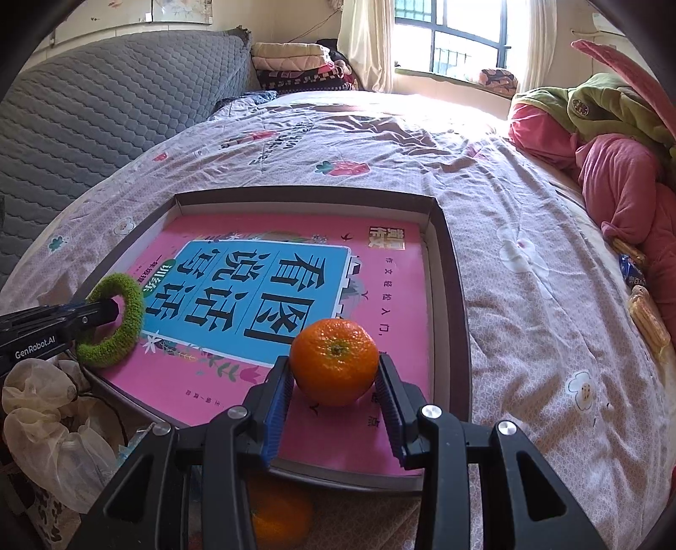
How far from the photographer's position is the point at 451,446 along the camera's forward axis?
5.9cm

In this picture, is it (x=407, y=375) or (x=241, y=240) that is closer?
(x=407, y=375)

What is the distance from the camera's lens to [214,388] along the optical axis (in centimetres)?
12.7

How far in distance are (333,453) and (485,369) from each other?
0.328 feet

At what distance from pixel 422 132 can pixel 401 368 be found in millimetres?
532

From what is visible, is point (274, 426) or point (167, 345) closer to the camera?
point (274, 426)

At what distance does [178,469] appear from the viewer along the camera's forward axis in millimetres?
54

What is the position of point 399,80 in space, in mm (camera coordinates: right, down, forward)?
(621, -2082, 1807)

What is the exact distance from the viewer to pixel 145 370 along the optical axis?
0.437 feet

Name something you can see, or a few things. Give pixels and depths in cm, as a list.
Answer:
- shallow rectangular tray (459, 322): 12.4 cm
- glossy pink book (380, 271): 18.8 cm

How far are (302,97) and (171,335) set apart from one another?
1322 millimetres

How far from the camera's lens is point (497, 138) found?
456 millimetres

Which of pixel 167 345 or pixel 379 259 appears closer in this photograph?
pixel 167 345

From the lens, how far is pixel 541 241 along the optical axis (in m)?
0.226

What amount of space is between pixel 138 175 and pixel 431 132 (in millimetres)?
648

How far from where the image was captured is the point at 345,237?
22.0 cm

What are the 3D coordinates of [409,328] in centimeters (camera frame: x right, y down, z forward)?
(4.4, 1.9, 15.0)

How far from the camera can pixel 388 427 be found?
0.085m
